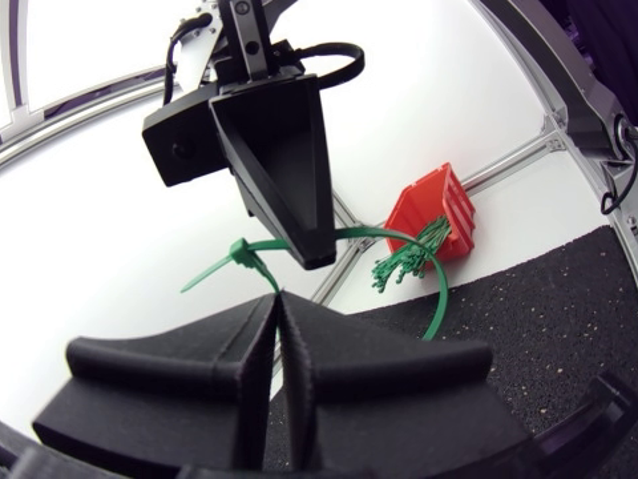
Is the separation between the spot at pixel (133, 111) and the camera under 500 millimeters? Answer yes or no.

No.

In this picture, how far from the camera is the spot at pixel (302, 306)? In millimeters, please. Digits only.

92

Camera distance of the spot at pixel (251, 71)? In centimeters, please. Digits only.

11.7

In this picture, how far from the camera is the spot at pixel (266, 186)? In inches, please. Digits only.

3.9

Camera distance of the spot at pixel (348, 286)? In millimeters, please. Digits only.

803

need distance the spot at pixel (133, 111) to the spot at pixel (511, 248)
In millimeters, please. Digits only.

918

